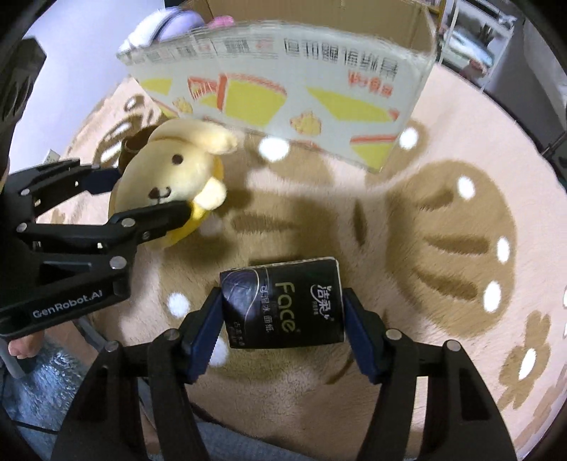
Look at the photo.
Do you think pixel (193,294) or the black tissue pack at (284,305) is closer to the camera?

black tissue pack at (284,305)

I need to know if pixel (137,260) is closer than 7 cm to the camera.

no

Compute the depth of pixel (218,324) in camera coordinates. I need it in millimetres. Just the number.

98

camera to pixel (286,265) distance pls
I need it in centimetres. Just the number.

10.9

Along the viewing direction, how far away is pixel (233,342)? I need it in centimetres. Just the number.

10.8

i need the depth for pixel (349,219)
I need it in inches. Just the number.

6.1

